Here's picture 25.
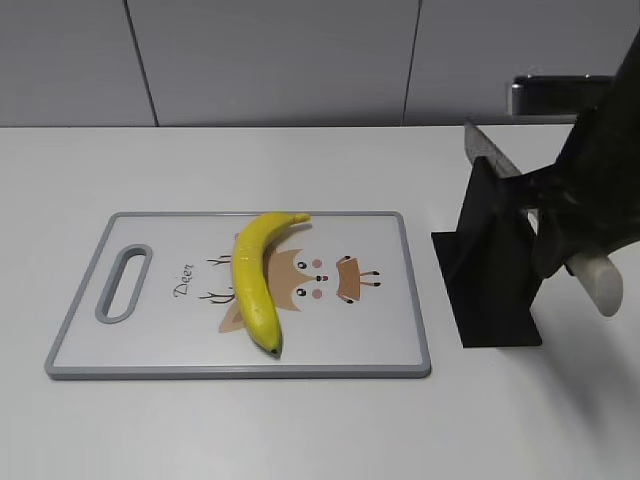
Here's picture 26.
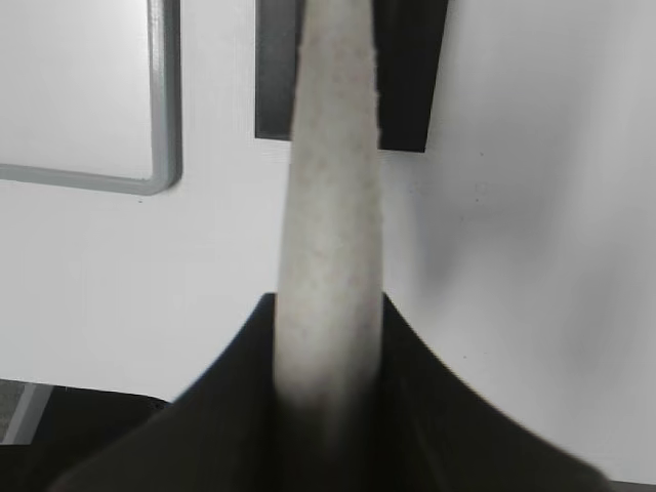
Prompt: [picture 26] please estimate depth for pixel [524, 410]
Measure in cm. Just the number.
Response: 29.3

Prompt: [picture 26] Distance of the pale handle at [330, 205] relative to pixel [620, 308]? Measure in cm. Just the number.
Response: 24.6

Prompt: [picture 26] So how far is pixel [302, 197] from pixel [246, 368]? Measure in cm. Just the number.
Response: 3.1

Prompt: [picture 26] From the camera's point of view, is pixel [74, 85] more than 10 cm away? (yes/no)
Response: Yes.

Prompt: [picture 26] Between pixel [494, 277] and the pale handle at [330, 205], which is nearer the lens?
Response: pale handle at [330, 205]

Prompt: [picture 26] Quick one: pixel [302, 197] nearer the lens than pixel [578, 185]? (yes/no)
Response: Yes.

